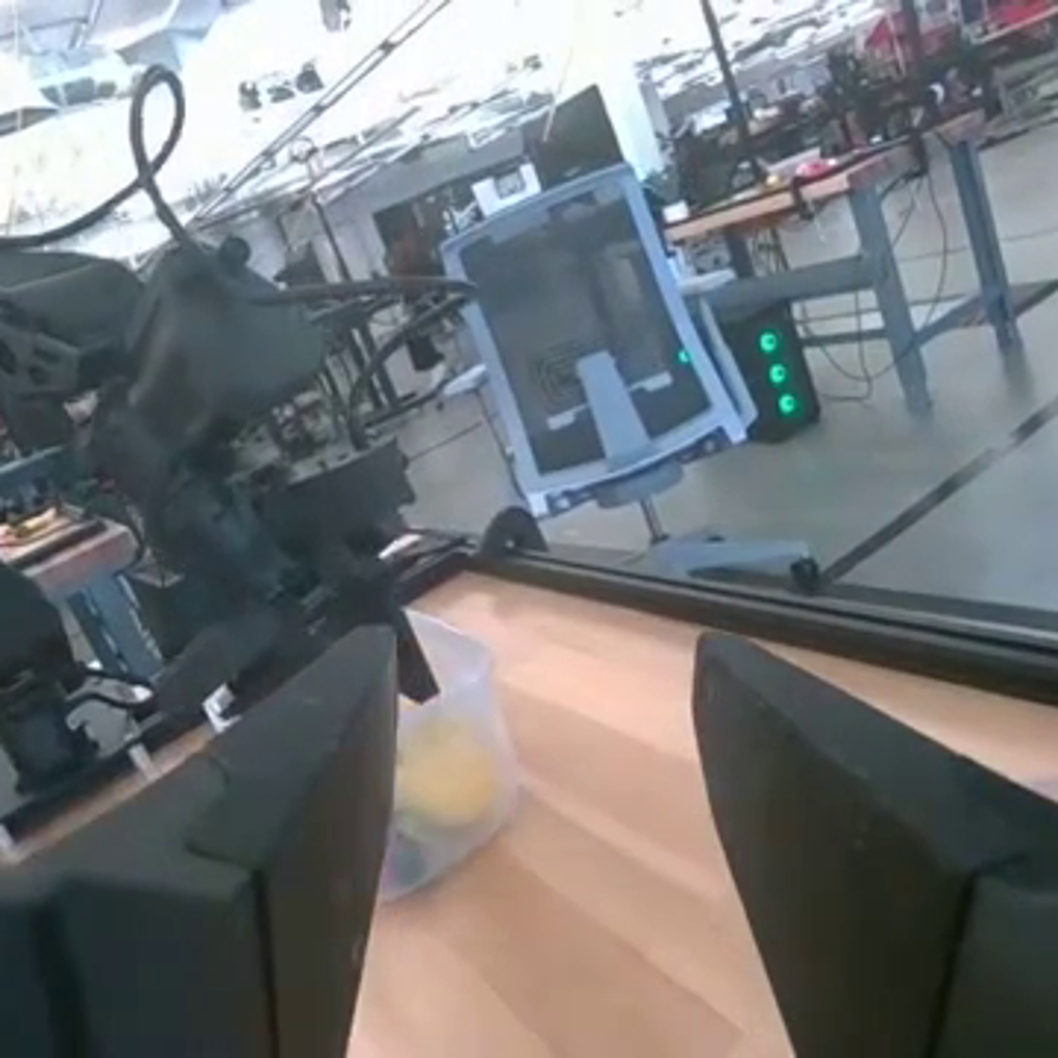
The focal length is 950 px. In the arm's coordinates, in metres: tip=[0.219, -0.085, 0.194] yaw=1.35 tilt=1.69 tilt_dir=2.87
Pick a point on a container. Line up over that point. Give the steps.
Container: at (456, 768)
Where the gripper would land: below the picture
Offset right in the picture: about -0.080 m
Offset up in the picture: about 0.299 m
Picture right, in the arm's axes = (cos(yaw), sin(yaw)) = (cos(1.35), sin(1.35)) = (0.219, 0.976)
Picture up, in the arm's axes = (-sin(yaw), cos(yaw)) = (-0.976, 0.219)
Move = offset right * picture right + offset up * picture up = -0.080 * (0.219, 0.976) + 0.299 * (-0.976, 0.219) = (-0.309, -0.013) m
New position = tip + move = (0.219, -0.085) + (-0.309, -0.013) = (-0.090, -0.098) m
Distance to move = sqrt((-0.309)^2 + (-0.013)^2) = 0.309 m
Lined up before the move (within 0.02 m)? 0.309 >= 0.02, so no
